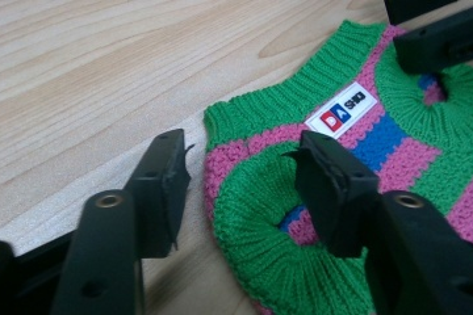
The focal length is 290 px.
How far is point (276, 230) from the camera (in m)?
0.091
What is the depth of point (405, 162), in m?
0.121
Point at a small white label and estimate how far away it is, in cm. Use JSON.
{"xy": [343, 110], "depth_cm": 12.6}
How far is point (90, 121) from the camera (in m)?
0.115
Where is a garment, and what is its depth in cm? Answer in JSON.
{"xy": [423, 138], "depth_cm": 12.7}
